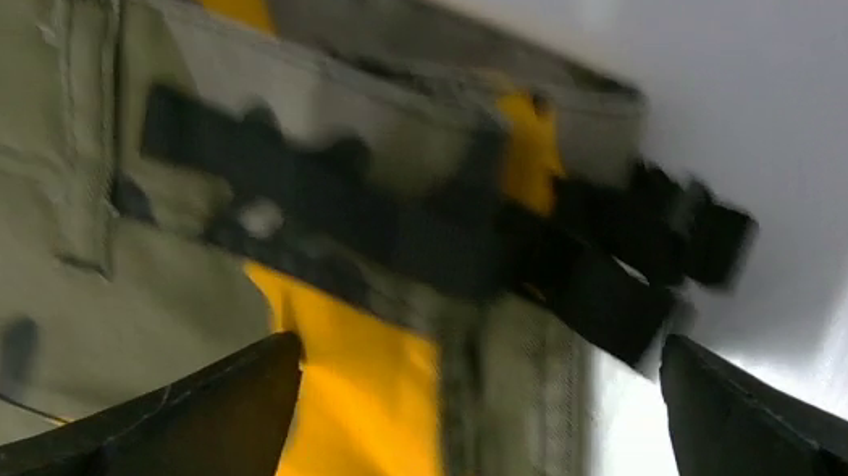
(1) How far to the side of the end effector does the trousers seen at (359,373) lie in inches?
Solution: left: 1.0
